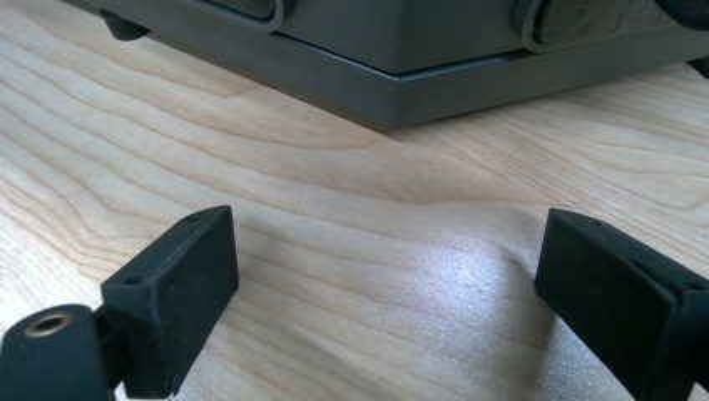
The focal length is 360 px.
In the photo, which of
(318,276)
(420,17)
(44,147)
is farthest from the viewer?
(44,147)

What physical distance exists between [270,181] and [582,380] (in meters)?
0.10

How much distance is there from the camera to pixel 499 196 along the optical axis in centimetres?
11.3

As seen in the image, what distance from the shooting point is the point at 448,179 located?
0.379 feet

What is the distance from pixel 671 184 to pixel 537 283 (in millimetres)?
61

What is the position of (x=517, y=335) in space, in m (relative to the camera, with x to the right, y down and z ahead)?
(0.042, 0.035, 0.093)

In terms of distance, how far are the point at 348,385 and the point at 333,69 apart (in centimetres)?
8.3

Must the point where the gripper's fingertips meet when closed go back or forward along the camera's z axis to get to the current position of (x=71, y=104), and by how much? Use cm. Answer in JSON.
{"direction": "forward", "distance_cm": 1.9}

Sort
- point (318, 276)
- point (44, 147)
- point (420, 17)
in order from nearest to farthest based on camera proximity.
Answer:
point (420, 17), point (318, 276), point (44, 147)

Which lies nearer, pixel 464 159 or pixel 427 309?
pixel 427 309

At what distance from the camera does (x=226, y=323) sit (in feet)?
0.31

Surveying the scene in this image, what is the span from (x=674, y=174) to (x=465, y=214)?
0.234ft

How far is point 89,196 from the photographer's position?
113 mm

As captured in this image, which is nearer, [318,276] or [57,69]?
[318,276]

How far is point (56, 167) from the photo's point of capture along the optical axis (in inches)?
4.65

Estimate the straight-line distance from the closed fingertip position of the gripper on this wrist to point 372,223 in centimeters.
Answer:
0.5

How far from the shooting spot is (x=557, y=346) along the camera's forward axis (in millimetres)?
92

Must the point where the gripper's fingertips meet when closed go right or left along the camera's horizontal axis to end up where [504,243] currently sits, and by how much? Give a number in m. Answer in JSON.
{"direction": "right", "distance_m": 0.035}

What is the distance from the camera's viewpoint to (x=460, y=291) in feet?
0.32

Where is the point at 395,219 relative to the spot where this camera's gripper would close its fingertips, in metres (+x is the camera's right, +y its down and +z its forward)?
(0.004, -0.001, -0.004)

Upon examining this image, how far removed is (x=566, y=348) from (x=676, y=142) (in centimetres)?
8.5

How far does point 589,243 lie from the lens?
0.07 m

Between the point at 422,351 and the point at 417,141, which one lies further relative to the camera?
the point at 417,141

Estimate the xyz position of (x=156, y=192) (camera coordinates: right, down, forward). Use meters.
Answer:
(-0.062, -0.002, 0.113)

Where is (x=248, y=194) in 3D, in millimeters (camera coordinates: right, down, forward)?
(-33, -2, 113)

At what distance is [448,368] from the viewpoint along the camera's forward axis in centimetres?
9.0

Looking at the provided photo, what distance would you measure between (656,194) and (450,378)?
3.45 inches
